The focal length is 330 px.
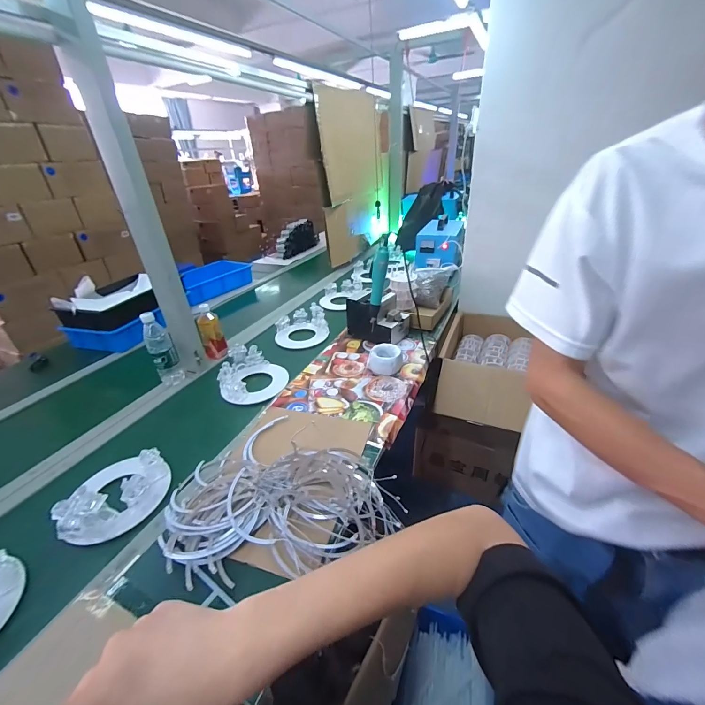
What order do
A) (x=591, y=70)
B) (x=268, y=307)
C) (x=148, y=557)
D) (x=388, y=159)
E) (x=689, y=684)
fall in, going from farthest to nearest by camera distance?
(x=388, y=159), (x=268, y=307), (x=591, y=70), (x=148, y=557), (x=689, y=684)

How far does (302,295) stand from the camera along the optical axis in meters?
1.640

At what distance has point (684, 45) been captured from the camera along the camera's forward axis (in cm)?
90.7

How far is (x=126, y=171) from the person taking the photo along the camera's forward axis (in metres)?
0.772

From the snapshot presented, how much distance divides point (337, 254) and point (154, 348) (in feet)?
3.931

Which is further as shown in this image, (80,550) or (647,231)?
(80,550)

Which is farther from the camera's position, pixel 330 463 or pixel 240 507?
pixel 330 463

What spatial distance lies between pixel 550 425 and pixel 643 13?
48.87 inches

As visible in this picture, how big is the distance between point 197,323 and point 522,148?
1.297 meters

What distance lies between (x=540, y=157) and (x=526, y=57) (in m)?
0.306

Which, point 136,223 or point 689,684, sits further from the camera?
point 136,223

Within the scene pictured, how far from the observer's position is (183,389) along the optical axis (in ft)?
3.454

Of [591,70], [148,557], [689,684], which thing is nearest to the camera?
[689,684]

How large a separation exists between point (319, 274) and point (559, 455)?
88.48 inches

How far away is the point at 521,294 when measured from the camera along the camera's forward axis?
1.614 ft

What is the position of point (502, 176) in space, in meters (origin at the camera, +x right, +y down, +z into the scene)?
(0.572, -0.669, 1.255)

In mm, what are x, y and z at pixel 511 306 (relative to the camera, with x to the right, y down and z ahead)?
(246, -71, 512)

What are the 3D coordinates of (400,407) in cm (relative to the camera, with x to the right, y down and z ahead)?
(12.5, 14.2, 86.2)

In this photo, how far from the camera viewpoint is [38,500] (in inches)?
28.40

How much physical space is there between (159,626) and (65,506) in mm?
519

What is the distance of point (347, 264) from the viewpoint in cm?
203.4

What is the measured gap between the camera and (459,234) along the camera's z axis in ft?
5.417

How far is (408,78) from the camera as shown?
224.7cm
